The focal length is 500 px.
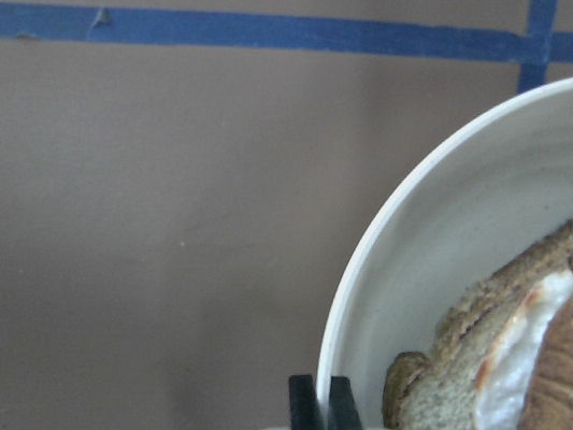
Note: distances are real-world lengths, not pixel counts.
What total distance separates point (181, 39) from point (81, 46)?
0.030 m

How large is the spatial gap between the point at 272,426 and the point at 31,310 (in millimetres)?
93

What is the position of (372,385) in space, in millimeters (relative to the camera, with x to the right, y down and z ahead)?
(30, 60, 174)

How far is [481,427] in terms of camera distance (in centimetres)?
16.5

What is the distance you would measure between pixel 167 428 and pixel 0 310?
70 millimetres

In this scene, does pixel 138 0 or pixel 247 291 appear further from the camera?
pixel 247 291

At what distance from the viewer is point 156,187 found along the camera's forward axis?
160 millimetres

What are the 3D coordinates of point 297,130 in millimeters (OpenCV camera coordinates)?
(3, -27, 163)

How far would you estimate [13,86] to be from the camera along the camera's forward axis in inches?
5.86

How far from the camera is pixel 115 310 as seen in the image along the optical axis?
165 millimetres

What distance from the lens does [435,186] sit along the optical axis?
0.165 metres

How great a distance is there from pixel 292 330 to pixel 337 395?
3.6 centimetres

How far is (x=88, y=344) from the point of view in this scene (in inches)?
6.54

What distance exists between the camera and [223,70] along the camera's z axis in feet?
0.513

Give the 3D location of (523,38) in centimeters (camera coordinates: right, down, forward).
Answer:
(7.8, -5.8, 16.7)

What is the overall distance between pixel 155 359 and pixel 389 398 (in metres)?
0.083

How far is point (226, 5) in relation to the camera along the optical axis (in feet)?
0.502

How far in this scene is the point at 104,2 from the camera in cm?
14.8

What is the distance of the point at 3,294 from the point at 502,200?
17.1 centimetres
